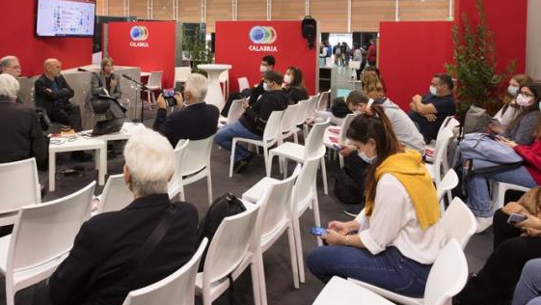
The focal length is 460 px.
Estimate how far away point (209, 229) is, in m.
2.281
